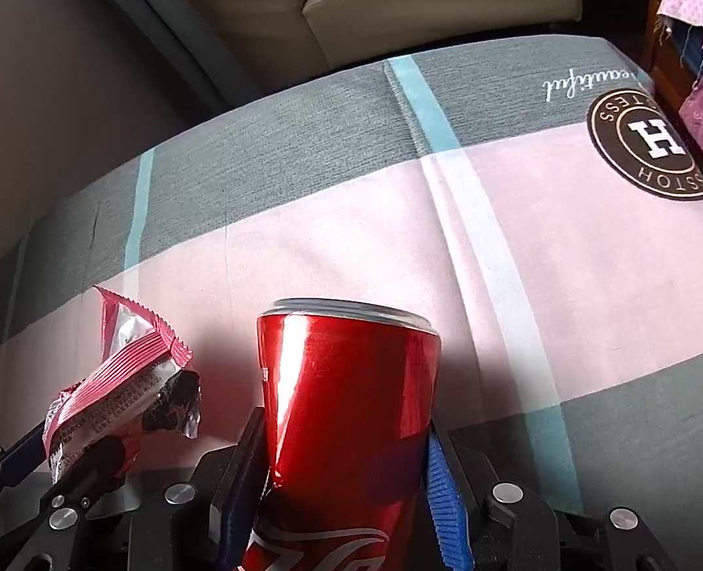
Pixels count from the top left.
The point at (580, 335) lies at roughly 14.1 cm from the camera.
The straight-line distance between the point at (580, 335) and the point at (310, 22) is 82.5 cm.
From the camera's viewpoint, the farther of the point at (384, 416) and the point at (220, 43) is the point at (220, 43).
The estimated depth of the point at (479, 28) from the camera is 73.0 cm.
The distance from the camera to the point at (234, 140) comes out to 25.7 cm.
Going straight from the point at (384, 416) to the point at (220, 43) covers 81.1 cm.
Seen from the camera, the point at (310, 22) lies at a depth of 71.2 cm.
The range from the camera to the point at (556, 533) is 5.8 cm.
